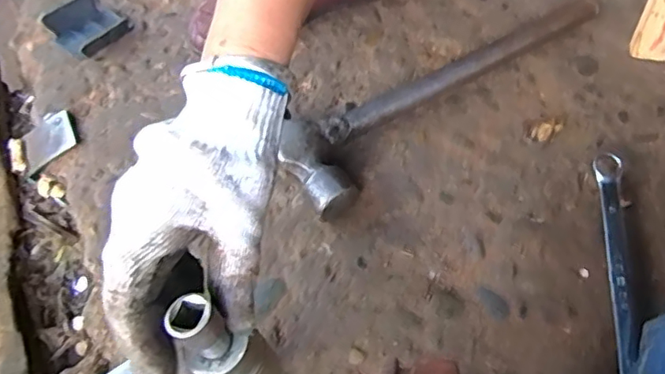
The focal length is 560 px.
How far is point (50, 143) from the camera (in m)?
0.512
